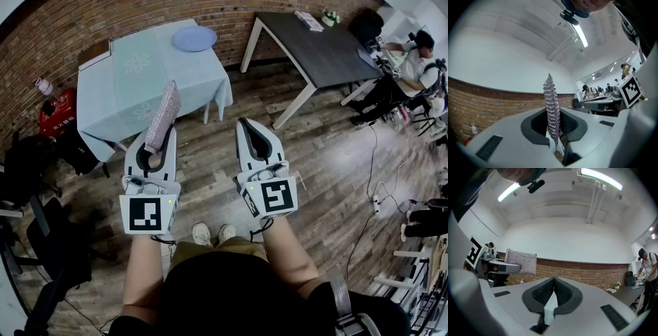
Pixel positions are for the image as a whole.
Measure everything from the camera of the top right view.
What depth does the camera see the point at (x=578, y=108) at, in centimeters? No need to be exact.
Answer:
166 centimeters
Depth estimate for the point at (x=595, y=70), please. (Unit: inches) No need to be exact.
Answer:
81 inches
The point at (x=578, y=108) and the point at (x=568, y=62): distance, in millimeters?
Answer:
2378 millimeters
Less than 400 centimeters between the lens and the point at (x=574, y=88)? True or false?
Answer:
true
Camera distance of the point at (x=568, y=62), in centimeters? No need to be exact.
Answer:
266 centimeters
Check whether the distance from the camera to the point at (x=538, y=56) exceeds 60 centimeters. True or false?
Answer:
true
